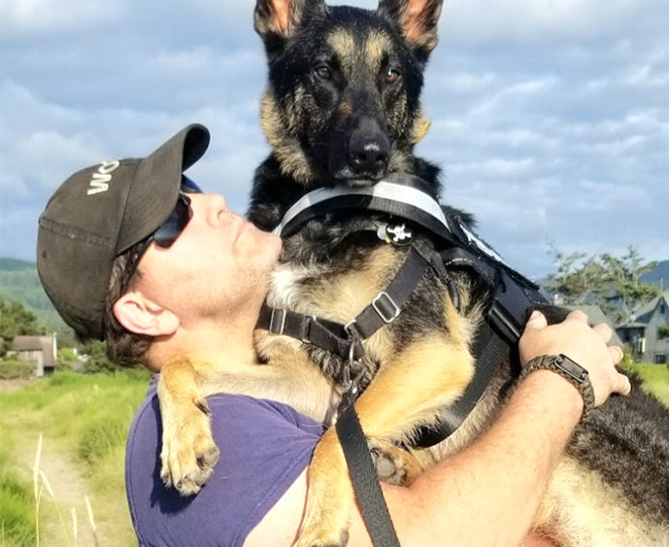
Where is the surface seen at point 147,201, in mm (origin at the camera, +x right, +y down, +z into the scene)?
(-699, -268, 2992)

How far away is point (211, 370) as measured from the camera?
3.26 metres

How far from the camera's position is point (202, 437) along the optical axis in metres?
2.66

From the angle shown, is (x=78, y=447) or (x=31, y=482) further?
(x=78, y=447)

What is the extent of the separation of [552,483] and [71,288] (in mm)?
2068

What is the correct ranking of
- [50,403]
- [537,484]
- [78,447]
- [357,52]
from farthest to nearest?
[50,403] > [78,447] > [357,52] > [537,484]

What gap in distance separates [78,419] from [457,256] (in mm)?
14365

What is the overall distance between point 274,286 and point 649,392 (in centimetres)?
183

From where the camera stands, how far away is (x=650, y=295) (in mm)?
62281

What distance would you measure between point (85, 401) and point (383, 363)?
1661cm

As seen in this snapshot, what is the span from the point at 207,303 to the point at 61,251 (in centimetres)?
58

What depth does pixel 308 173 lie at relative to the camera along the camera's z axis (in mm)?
3836

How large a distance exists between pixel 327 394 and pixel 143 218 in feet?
3.43

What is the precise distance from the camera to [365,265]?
3400 millimetres

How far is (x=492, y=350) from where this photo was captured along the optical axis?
11.4ft

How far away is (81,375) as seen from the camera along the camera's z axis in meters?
34.6

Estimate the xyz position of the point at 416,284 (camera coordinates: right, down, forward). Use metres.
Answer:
(0.34, 0.04, 3.31)

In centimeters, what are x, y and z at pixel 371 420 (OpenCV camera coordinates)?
(14, 54, 295)

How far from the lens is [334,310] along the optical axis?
334 centimetres

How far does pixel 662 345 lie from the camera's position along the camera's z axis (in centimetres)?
5809

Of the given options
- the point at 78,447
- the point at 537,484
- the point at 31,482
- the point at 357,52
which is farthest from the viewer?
the point at 78,447

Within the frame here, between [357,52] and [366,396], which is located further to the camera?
[357,52]
